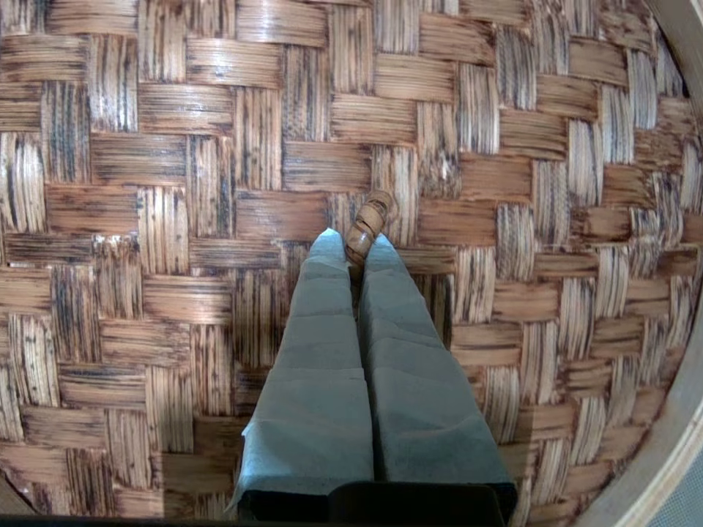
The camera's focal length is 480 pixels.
What's the spatial distance between the point at column 146, row 34 and the small loop handle near column 370, row 223 (cm)? Leave out the unit. Answer: 8.8
The small loop handle near column 370, row 223 is how far from the camera (cm)? Leave out the unit. Answer: 15.0
Estimate the distance that separates the point at column 382, row 243 and the point at column 206, row 225. Report lengths in cm. Leave out the unit. Answer: 5.4
Please tell me the depth of the point at column 147, row 353 as seen from the camera. Report lengths in cm. Leave out the unit. Answer: 14.1
How far does the point at column 455, row 169 sit from the point at column 605, row 261 (cm)? Leave out the unit. Answer: 6.1
